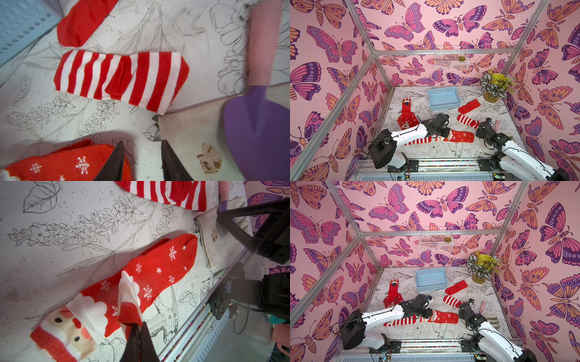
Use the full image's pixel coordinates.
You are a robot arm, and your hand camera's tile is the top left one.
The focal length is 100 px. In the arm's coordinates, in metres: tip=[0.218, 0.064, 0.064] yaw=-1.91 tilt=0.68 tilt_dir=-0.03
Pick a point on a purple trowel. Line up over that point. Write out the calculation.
Purple trowel: pixel (257, 125)
Spot straight below the gripper: (152, 132)
Gap right in the image ≈ 0.119 m
Gap up in the image ≈ 0.018 m
Image right, in the arm's axes = (cos(yaw), sin(yaw)) = (cos(-1.91), sin(-1.91)) = (-0.333, -0.943)
Image up, in the arm's axes = (-sin(yaw), cos(yaw)) = (0.943, -0.333)
Move = gap right × image right + gap up × image up = 0.119 × (-0.333, -0.943) + 0.018 × (0.943, -0.333) = (-0.023, -0.118) m
New position = tip + move = (0.218, 0.064) + (-0.023, -0.118) = (0.195, -0.054) m
Length of the move = √((-0.023)² + (-0.118)²) = 0.120 m
Lined up before moving (within 0.02 m)? 0.120 ≥ 0.02, so no
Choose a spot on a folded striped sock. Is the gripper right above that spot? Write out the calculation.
Folded striped sock: pixel (119, 79)
Spot straight below the gripper: (152, 132)
Gap right in the image ≈ -0.046 m
Gap up in the image ≈ 0.072 m
Image right, in the arm's axes = (cos(yaw), sin(yaw)) = (cos(-1.91), sin(-1.91)) = (-0.333, -0.943)
Image up, in the arm's axes = (-sin(yaw), cos(yaw)) = (0.943, -0.333)
Move = gap right × image right + gap up × image up = -0.046 × (-0.333, -0.943) + 0.072 × (0.943, -0.333) = (0.083, 0.019) m
New position = tip + move = (0.218, 0.064) + (0.083, 0.019) = (0.301, 0.083) m
Length of the move = √(0.083² + 0.019²) = 0.085 m
Lined up (within 0.02 m)? 0.085 ≥ 0.02, so no
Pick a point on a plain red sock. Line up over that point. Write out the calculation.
Plain red sock: pixel (81, 23)
Spot straight below the gripper: (152, 132)
Gap right in the image ≈ -0.138 m
Gap up in the image ≈ 0.187 m
Image right, in the arm's axes = (cos(yaw), sin(yaw)) = (cos(-1.91), sin(-1.91)) = (-0.333, -0.943)
Image up, in the arm's axes = (-sin(yaw), cos(yaw)) = (0.943, -0.333)
Move = gap right × image right + gap up × image up = -0.138 × (-0.333, -0.943) + 0.187 × (0.943, -0.333) = (0.222, 0.068) m
New position = tip + move = (0.218, 0.064) + (0.222, 0.068) = (0.440, 0.132) m
Length of the move = √(0.222² + 0.068²) = 0.232 m
Lined up before moving (within 0.02 m)? 0.232 ≥ 0.02, so no
